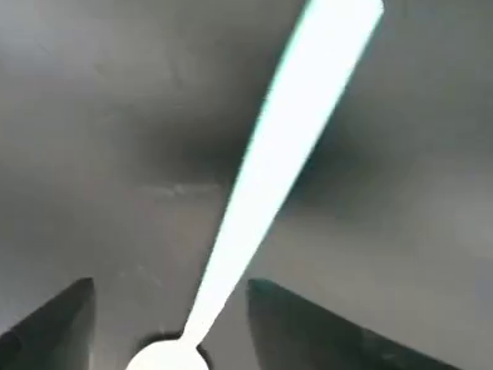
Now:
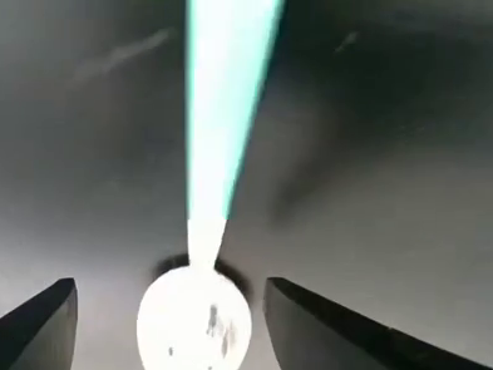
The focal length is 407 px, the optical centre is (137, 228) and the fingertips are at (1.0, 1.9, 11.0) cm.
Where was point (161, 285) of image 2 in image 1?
[151, 350]
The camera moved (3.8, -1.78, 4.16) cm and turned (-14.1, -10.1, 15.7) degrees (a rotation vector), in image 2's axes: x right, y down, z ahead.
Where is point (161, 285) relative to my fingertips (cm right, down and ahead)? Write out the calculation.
In image 1: (151, 350)
Lens distortion: small
Without the rotation = (151, 350) rotated by (14.1, 10.1, -15.7) degrees = (240, 231)
Parallax in x = 240 - 161 = 79 px
Pixels from centre = 240 - 137 = 103 px
Depth = (focal length * move right - pixels from centre * move ahead) / parallax = (407 * 3.8 - 103 * 4.16) / 79 = (1546.6 - 428.48) / 79 = 1118.12 / 79 = 14.2 cm
Right of the camera = (x - centre x) * depth / focal length = (161 - 137) * 14.2 / 407 = 0.8 cm
Down from the camera = (y - centre y) * depth / focal length = (285 - 228) * 14.2 / 407 = 2.0 cm
Offset = (right, down, depth) - fingertips = (0.8, 2.0, 14.2) - (1.0, 1.9, 11.0) = (-0.2, 0.1, 3.2) cm
Would closing now pinch that exact spot? no
